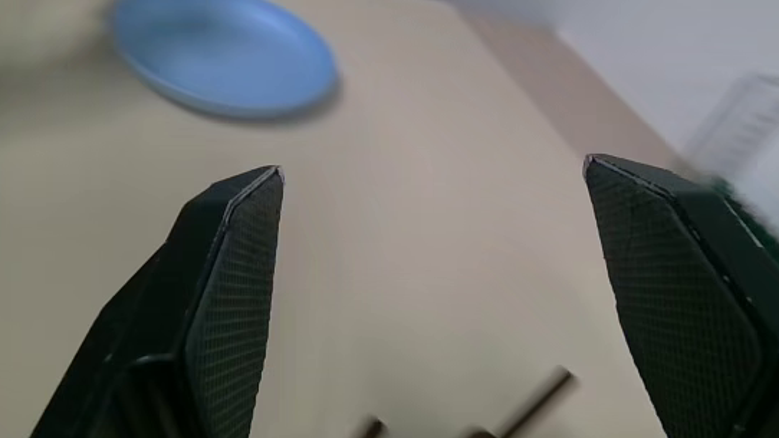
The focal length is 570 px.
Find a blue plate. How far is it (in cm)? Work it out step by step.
Location: (237, 61)
Opposite edges: (113, 26), (336, 77)
Apparent size = √((336 − 113)² + (77 − 26)²) = 229 px
Real size ≈ 18.7 cm
Depth = focal length × real size ÷ apparent size = 570 × 18.7 ÷ 229 = 46.5 cm
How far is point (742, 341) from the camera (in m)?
0.060
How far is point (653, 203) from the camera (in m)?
0.077
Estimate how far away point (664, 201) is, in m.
0.074
